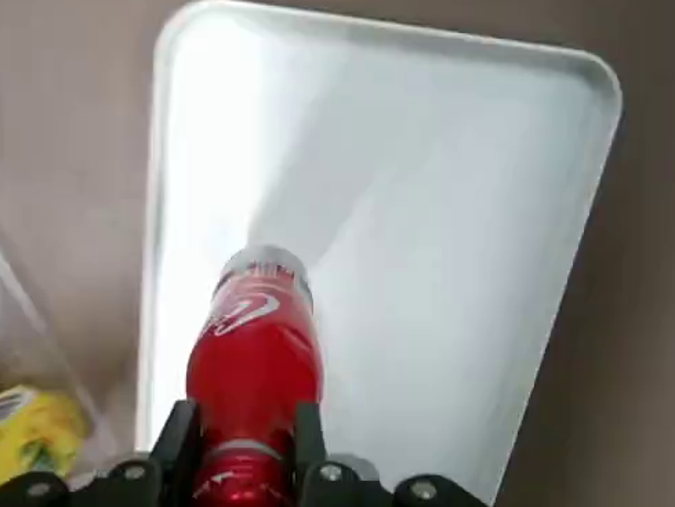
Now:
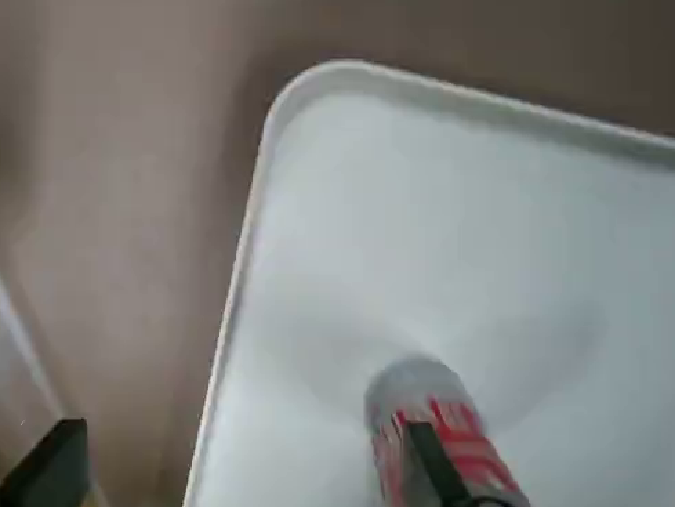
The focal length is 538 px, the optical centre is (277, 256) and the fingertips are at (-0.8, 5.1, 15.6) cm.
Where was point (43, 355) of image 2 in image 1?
[17, 270]
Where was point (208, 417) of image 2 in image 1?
[148, 308]
